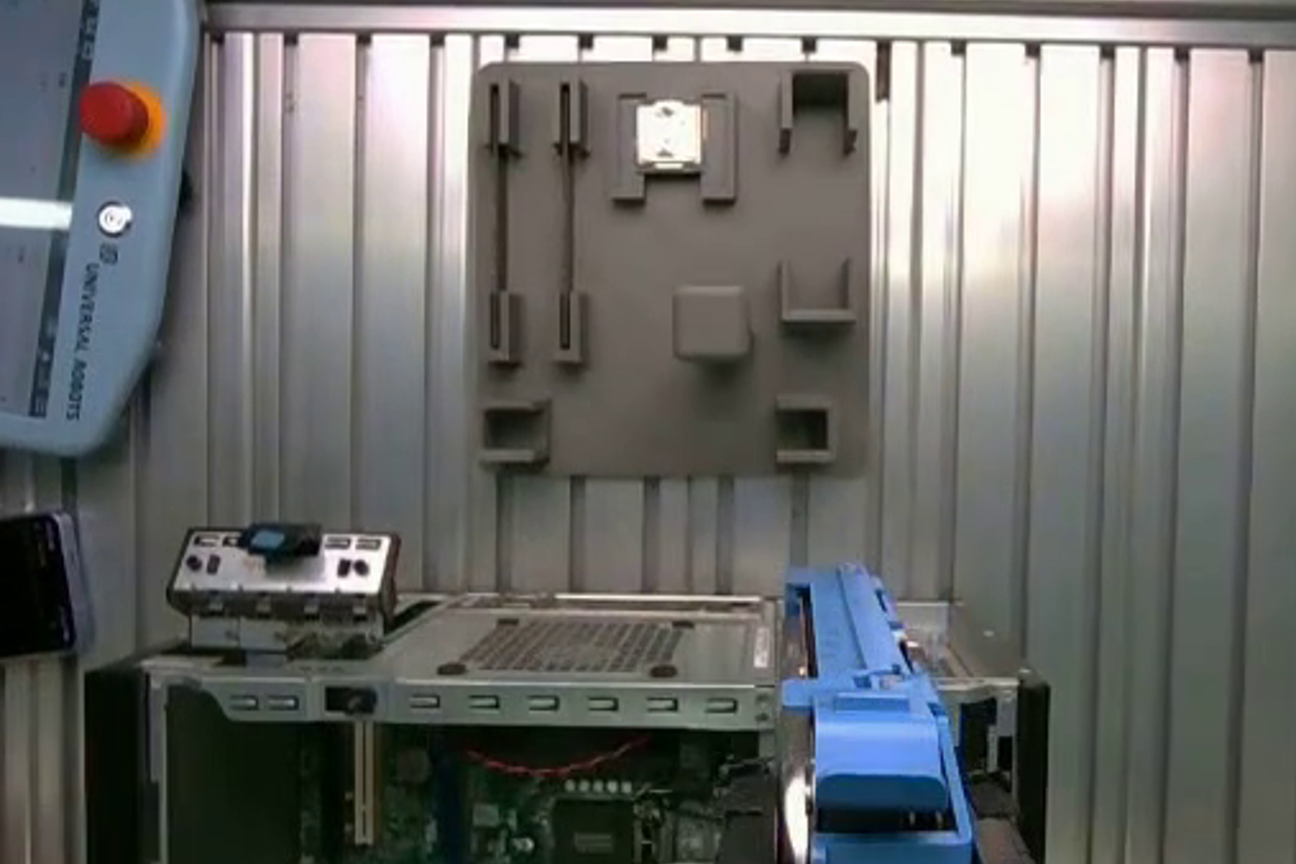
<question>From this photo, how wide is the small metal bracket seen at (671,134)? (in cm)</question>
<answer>My estimate is 3.4 cm.</answer>
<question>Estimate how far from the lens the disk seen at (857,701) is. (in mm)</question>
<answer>The camera is 157 mm from the disk seen at (857,701).</answer>
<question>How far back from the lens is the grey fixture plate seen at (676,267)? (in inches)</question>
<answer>Around 21.0 in.</answer>
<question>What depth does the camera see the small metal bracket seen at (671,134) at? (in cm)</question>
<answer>Close to 52.0 cm.</answer>
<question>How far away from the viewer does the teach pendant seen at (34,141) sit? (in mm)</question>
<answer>Roughly 509 mm from the viewpoint.</answer>
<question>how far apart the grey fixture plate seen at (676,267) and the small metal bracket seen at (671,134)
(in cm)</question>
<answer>Somewhere around 6.8 cm.</answer>
